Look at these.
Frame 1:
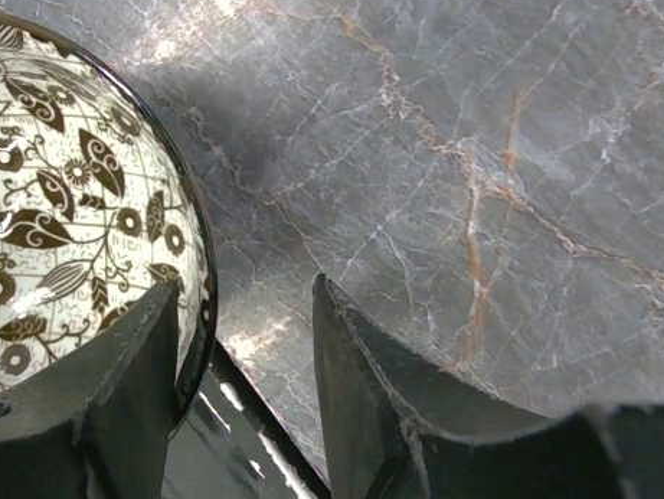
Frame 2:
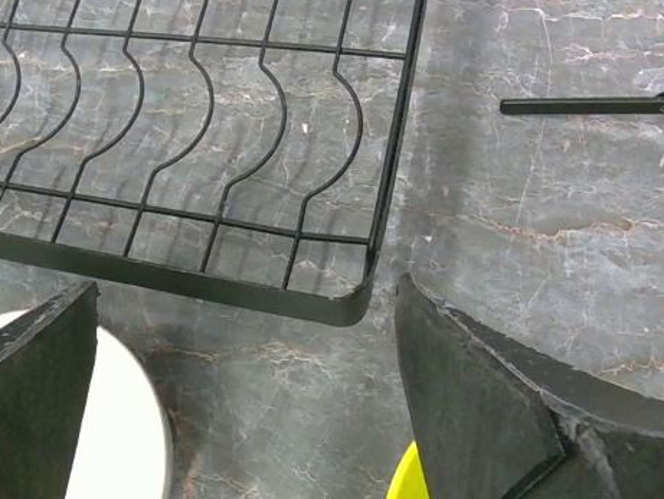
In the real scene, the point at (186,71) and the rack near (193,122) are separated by 3 cm, point to point.
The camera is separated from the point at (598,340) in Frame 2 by 27 cm.
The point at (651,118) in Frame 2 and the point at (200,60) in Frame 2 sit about 22 cm from each other.
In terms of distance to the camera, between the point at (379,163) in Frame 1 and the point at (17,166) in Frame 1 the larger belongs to the point at (379,163) in Frame 1.
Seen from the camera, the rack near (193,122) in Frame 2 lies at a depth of 31 cm.
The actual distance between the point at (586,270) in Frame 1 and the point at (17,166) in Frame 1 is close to 16 cm.
